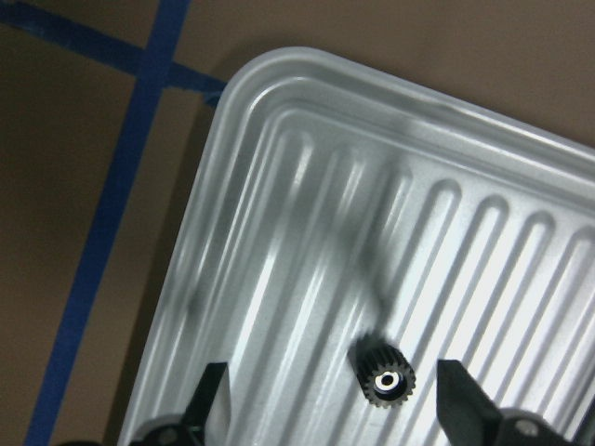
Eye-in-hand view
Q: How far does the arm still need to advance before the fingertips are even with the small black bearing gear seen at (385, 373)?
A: approximately 1 cm
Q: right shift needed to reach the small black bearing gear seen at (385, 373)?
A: yep
